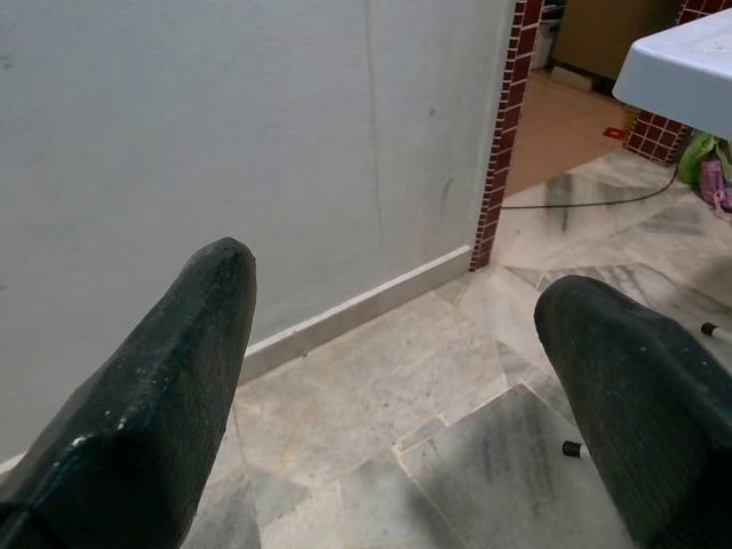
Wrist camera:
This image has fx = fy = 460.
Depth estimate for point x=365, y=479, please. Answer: By my estimate, point x=365, y=479 is 0.844 m from the camera.
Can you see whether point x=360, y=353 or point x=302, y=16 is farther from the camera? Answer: Of point x=360, y=353 and point x=302, y=16, the more remote from the camera is point x=360, y=353.
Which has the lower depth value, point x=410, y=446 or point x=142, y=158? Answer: Point x=410, y=446 and point x=142, y=158 differ in depth, and the closer of them is point x=142, y=158.
